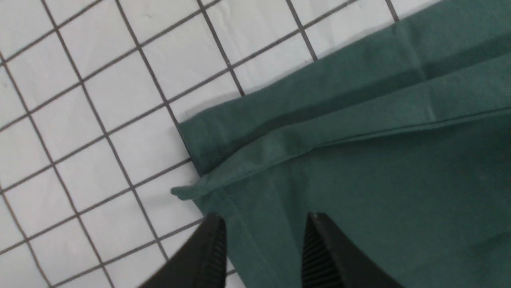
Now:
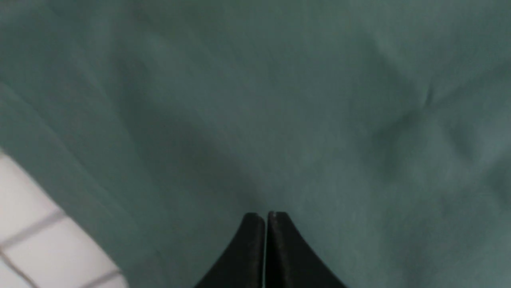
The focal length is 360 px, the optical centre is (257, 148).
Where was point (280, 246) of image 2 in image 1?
on the gripper
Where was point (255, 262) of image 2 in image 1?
on the gripper
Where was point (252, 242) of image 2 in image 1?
on the gripper
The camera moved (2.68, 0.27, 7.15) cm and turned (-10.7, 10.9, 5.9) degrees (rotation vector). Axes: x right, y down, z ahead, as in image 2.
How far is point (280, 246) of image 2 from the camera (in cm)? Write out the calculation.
Match in image 1: it moves with the camera, so can't triangulate
Depth by eye: about 9.2 cm
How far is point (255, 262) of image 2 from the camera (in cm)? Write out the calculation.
Match in image 1: it moves with the camera, so can't triangulate
Depth by eye: about 8.4 cm
